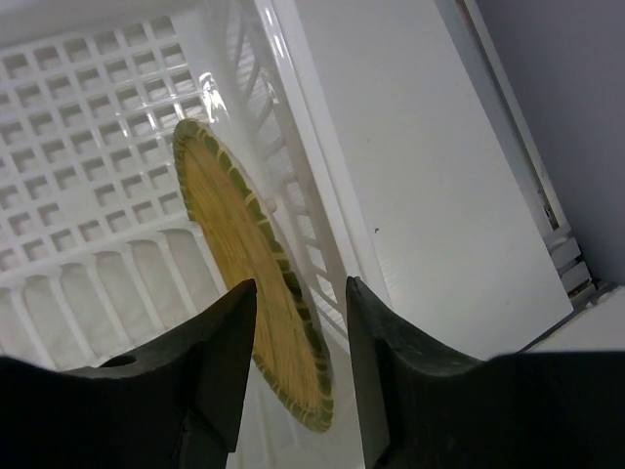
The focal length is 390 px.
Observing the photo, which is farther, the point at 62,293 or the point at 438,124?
the point at 438,124

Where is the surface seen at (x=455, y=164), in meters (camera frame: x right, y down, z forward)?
(0.125, -0.065, 0.342)

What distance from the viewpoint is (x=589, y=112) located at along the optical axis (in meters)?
0.317

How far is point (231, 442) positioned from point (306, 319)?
0.157 ft

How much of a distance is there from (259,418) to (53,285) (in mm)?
193

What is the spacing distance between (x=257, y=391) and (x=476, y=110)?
12.18 inches

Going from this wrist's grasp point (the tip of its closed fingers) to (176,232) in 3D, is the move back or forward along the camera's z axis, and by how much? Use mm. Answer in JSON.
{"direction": "forward", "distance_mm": 130}

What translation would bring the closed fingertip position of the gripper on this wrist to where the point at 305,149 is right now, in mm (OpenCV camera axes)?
(1, -58, 22)

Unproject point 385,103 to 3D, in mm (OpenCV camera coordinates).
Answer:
(59, -112, 322)

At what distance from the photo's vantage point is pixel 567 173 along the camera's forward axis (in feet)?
1.199

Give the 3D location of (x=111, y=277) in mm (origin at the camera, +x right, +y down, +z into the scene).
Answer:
(-147, 29, 278)

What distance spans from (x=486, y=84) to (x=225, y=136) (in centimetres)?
24.5

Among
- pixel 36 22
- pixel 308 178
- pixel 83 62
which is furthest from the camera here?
pixel 83 62

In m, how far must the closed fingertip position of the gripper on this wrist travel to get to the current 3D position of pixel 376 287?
0.045

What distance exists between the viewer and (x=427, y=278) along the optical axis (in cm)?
34.9

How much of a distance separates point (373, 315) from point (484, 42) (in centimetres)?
34.4

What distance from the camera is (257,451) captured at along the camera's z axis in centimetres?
33.3

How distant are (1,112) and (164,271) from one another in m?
0.149

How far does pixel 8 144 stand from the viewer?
258 mm

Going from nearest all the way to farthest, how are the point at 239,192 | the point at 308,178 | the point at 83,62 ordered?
the point at 239,192 → the point at 308,178 → the point at 83,62

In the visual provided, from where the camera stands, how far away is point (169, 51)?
272 mm

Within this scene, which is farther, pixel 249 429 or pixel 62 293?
pixel 249 429

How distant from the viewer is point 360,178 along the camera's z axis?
0.324m

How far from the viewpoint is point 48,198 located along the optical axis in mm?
267

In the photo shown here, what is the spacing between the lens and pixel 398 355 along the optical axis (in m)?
0.076

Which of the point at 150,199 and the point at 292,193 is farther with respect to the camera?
the point at 150,199

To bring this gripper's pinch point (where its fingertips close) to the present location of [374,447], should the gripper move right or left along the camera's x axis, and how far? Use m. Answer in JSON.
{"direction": "right", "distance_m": 0.018}
